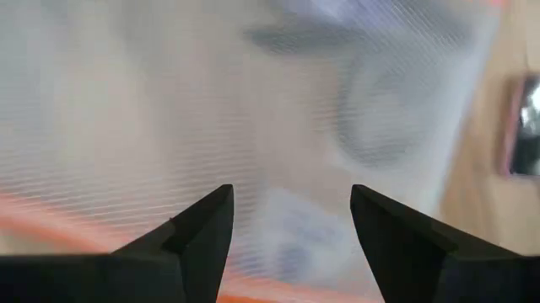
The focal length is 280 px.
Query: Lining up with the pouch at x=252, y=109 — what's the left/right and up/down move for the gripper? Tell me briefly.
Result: Correction is 2.1 centimetres left and 2.1 centimetres up.
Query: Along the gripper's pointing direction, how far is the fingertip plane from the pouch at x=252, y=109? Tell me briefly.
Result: Estimated 6.9 centimetres.
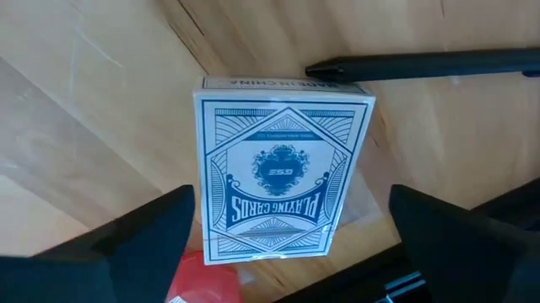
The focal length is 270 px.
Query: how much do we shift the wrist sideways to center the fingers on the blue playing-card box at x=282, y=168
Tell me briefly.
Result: Maybe 0.5 centimetres left.
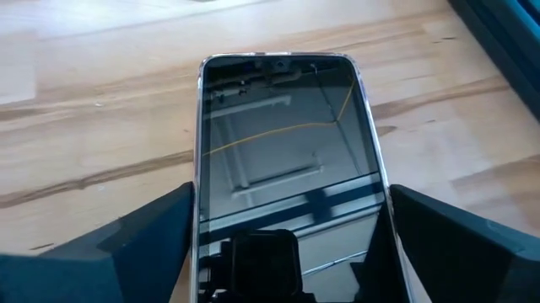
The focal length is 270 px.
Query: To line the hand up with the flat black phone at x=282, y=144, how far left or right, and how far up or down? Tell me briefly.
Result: Jog 0.5 centimetres left and 1.7 centimetres up.
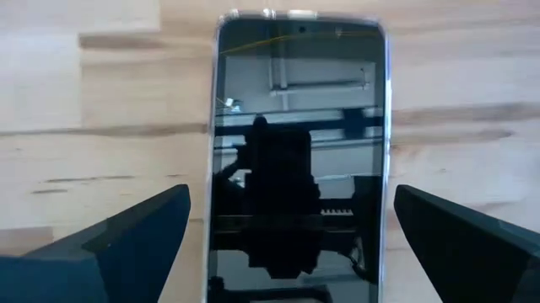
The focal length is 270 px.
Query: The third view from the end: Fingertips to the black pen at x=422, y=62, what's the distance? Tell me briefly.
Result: Close to 7.4 centimetres.
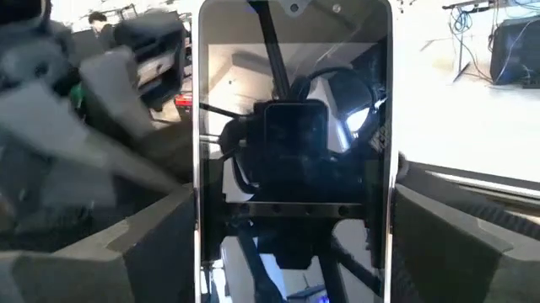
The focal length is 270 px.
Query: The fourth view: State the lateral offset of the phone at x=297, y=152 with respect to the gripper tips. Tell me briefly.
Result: Just about 0.2 centimetres right.
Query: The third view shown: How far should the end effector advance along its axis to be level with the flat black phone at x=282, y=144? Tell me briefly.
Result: Approx. 1.5 centimetres.
